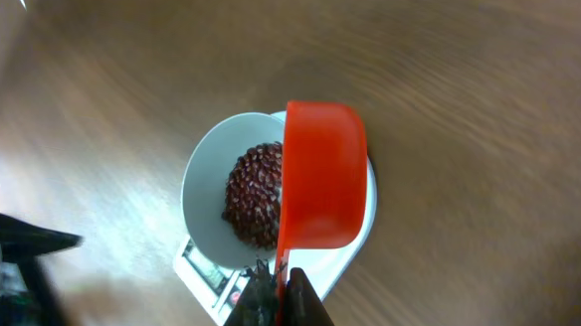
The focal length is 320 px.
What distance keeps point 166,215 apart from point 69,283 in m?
0.219

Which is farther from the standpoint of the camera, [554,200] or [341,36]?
[341,36]

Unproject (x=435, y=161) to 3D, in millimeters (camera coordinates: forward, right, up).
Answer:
(264, 117, 1)

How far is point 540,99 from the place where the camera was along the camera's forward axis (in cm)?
23.9

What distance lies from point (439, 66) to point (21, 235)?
1.179 feet

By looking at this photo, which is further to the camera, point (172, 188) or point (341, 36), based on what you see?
point (172, 188)

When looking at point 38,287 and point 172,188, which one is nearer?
point 172,188

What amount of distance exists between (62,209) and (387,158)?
513 millimetres

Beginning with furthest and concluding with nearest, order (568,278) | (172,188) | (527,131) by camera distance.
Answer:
(172,188) → (527,131) → (568,278)

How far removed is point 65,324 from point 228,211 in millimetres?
365

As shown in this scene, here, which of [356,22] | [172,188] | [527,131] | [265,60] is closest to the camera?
[527,131]

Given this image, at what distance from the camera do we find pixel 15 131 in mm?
646

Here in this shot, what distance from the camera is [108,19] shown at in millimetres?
549

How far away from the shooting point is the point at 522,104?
9.59 inches

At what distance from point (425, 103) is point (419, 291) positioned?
0.153 meters

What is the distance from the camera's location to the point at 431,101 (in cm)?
27.4

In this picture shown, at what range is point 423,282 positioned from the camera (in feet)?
0.821

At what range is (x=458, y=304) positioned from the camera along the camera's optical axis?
237 millimetres

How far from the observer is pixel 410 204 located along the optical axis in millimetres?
266

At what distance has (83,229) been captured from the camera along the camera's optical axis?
18.58 inches

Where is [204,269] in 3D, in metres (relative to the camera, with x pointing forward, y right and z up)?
(0.328, -0.088, -0.110)

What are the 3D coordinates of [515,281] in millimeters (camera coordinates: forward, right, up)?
(224, 156, -83)

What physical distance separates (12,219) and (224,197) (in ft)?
0.529
